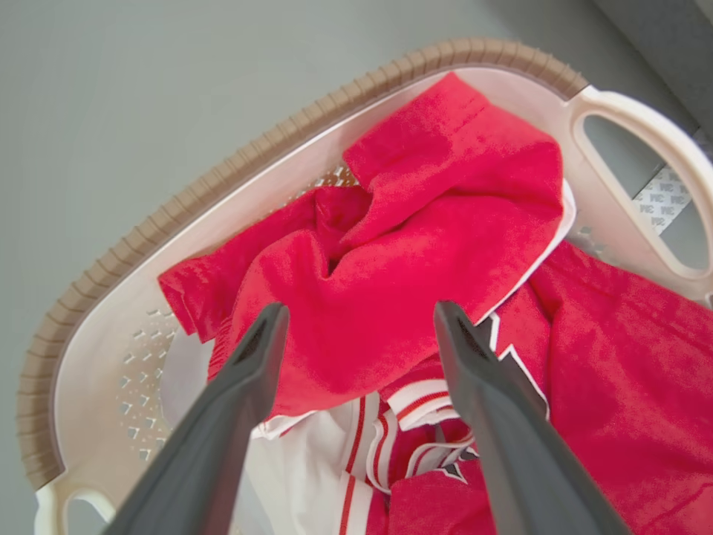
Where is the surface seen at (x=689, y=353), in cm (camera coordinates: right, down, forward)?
(14.3, 3.7, 14.9)

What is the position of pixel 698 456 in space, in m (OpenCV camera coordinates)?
(0.129, 0.071, 0.127)

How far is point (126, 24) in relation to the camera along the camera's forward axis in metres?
0.32

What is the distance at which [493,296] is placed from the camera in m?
0.15

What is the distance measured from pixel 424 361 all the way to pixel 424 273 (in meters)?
0.04

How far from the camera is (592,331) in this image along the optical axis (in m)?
0.16

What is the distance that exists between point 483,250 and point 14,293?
34.9 centimetres

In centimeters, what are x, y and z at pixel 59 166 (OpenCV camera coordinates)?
(-24.6, -8.4, 29.3)

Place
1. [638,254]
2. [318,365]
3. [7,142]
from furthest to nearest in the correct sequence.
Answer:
[7,142], [638,254], [318,365]

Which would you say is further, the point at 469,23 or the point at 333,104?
the point at 469,23

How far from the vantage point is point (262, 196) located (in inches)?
6.99

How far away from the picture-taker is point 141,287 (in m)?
0.17

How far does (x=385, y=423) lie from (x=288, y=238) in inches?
4.02

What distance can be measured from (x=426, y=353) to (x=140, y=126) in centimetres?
30.1

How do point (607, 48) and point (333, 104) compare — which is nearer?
point (333, 104)

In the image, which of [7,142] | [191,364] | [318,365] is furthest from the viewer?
[7,142]

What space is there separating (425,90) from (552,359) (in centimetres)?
13.9

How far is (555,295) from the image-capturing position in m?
0.17

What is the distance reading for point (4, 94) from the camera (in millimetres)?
297

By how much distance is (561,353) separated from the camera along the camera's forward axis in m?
0.16

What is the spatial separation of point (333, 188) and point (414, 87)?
2.43 inches

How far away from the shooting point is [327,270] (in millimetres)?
165

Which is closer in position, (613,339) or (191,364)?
(613,339)
